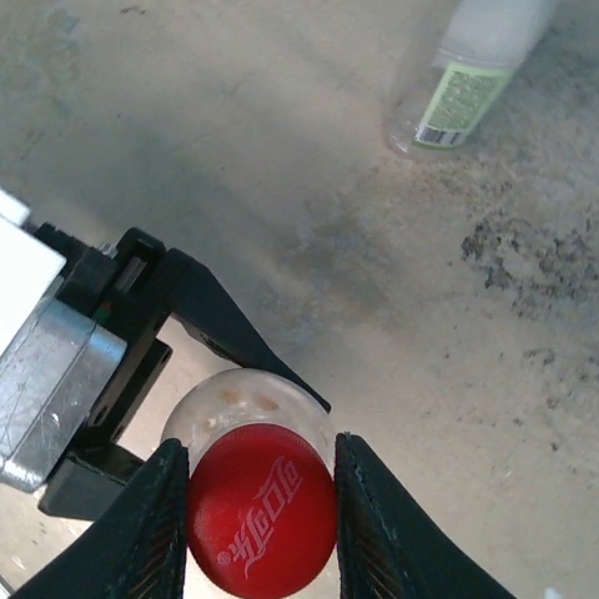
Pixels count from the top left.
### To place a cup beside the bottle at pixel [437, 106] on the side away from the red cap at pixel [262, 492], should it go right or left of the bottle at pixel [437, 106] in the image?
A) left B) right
B

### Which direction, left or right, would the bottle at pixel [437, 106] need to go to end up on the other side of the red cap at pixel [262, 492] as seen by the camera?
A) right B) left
B

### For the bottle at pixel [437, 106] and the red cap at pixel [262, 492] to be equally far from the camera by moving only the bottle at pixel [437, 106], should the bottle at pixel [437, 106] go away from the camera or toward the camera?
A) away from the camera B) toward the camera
B

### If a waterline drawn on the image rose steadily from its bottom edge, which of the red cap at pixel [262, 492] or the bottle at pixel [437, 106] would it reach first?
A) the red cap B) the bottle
A

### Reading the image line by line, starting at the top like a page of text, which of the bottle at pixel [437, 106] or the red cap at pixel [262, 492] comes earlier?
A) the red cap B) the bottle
B

